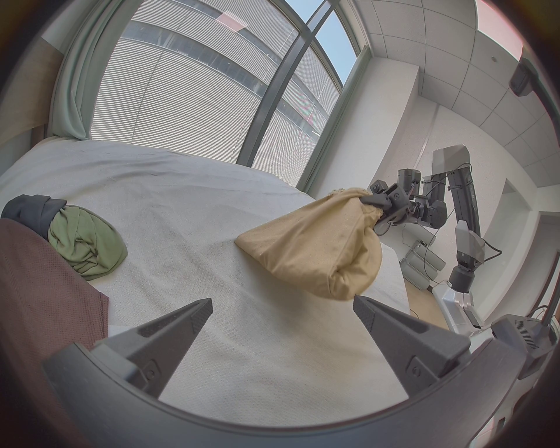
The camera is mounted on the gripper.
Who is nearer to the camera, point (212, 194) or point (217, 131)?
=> Point (212, 194)
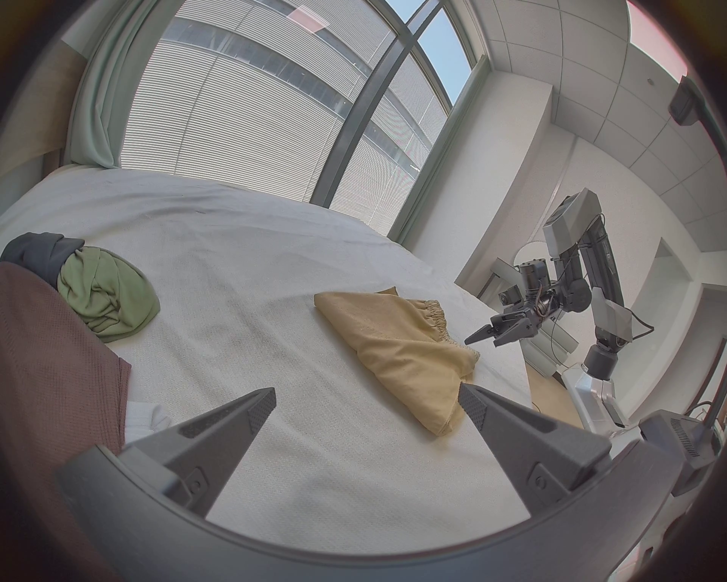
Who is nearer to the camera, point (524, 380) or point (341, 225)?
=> Point (524, 380)
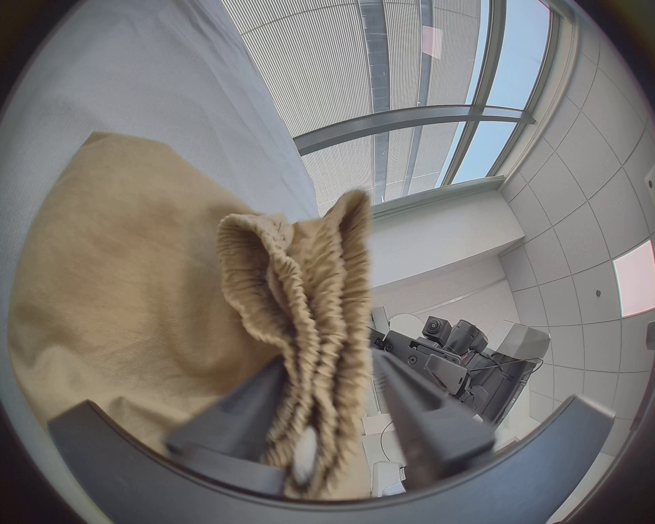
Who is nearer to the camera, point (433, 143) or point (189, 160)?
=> Point (189, 160)
